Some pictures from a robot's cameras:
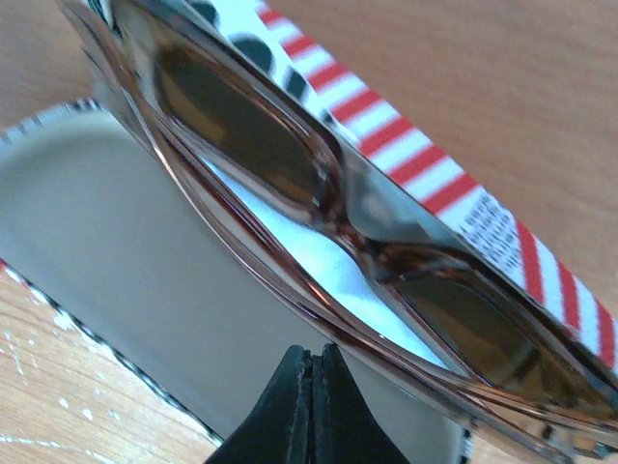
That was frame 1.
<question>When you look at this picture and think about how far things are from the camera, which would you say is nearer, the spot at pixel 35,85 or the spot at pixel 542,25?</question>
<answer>the spot at pixel 542,25</answer>
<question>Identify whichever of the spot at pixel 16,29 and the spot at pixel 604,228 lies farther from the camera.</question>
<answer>the spot at pixel 16,29</answer>
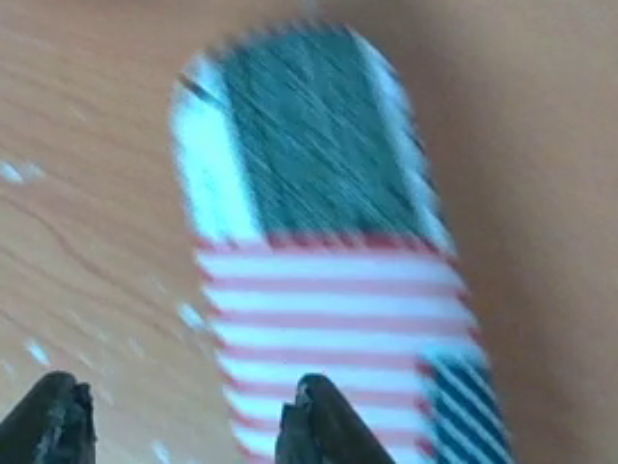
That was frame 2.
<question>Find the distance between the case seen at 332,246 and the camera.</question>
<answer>20.7 centimetres</answer>
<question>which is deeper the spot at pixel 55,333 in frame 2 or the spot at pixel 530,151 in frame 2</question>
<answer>the spot at pixel 55,333 in frame 2</answer>
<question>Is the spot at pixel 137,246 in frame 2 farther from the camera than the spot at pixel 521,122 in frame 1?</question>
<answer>yep</answer>
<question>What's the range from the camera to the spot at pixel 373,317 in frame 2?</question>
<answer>20.4 centimetres</answer>
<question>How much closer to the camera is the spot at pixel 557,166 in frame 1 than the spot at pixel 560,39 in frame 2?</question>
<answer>12.6 centimetres</answer>
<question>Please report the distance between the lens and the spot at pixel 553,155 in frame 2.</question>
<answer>23.5 centimetres</answer>
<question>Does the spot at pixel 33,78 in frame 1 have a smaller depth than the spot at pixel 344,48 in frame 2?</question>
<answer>yep</answer>
